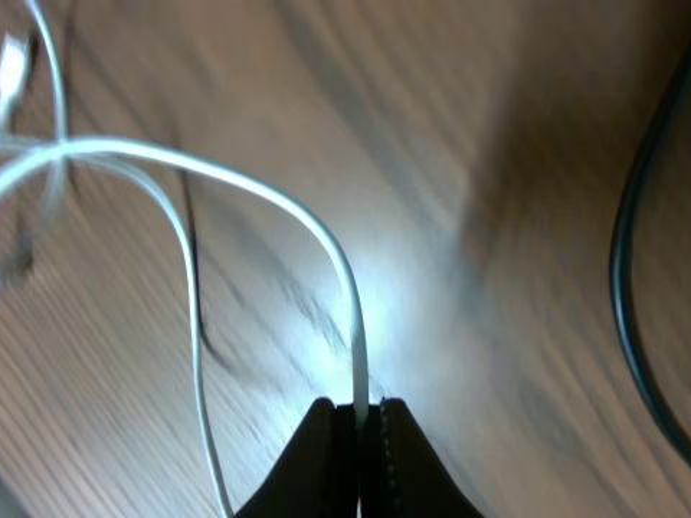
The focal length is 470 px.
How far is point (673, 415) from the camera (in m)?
0.15
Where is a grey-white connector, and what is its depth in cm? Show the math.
Pixel: (13, 71)
Edge pixels: (6, 130), (17, 37)
Apparent span = √((17 - 6)² + (130 - 37)²) = 94 px
Real span ≈ 3.8 cm
Distance from the camera = focal length · real span / apparent span = 470 · 3.8 / 94 = 19.0 cm
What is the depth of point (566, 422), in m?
0.16
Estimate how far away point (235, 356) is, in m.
0.19
